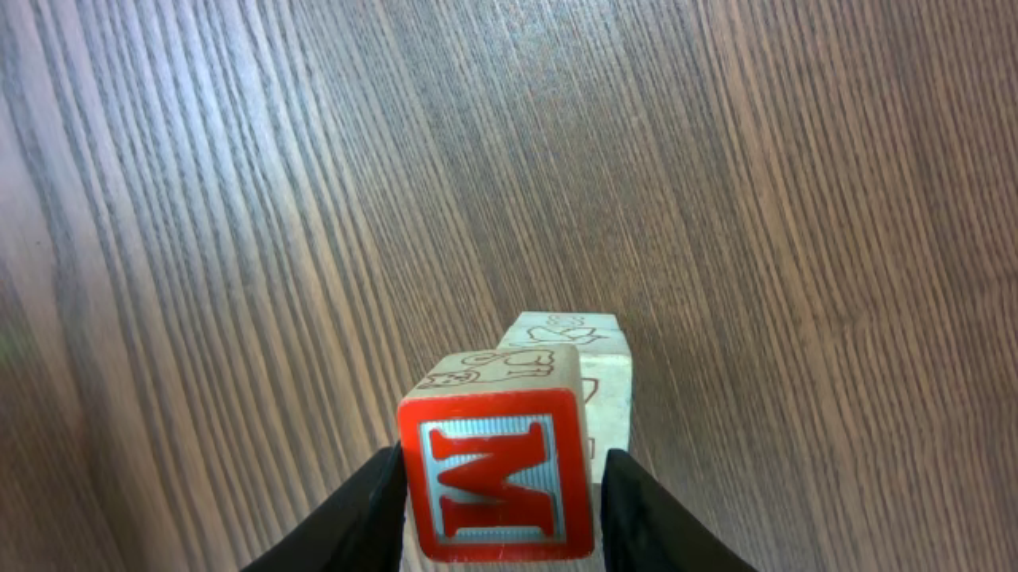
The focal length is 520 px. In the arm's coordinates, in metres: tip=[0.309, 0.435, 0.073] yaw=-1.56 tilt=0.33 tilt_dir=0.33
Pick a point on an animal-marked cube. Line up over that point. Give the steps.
Animal-marked cube: pixel (493, 426)
Spot straight below the gripper: (503, 473)
Gap right in the image ≈ -0.001 m
Gap up in the image ≈ 0.012 m
Image right, in the arm's axes = (cos(yaw), sin(yaw)) = (cos(-1.56), sin(-1.56)) = (0.011, -1.000)
Image up, in the arm's axes = (-sin(yaw), cos(yaw)) = (1.000, 0.011)
Move = gap right · image right + gap up · image up = -0.001 · (0.011, -1.000) + 0.012 · (1.000, 0.011) = (0.012, 0.001) m
Goal = tip + move = (0.309, 0.435) + (0.012, 0.001) = (0.321, 0.436) m
Distance to move = √(0.012² + 0.001²) = 0.012 m
Lined up before moving (within 0.02 m)? 0.012 < 0.02, so yes
